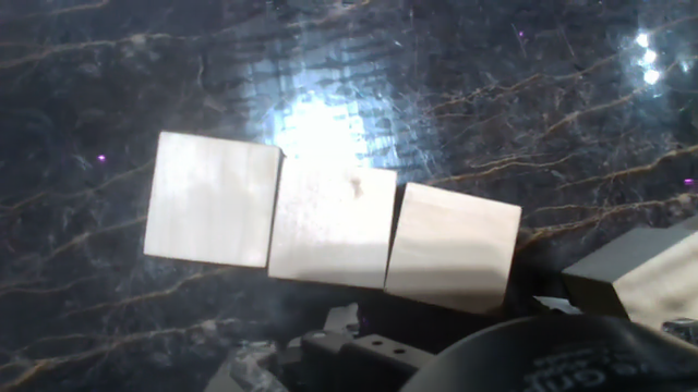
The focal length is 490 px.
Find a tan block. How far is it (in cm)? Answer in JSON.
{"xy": [333, 219], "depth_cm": 20.4}
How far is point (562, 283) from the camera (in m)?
0.261
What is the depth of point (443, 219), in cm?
20.8
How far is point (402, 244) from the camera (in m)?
0.207
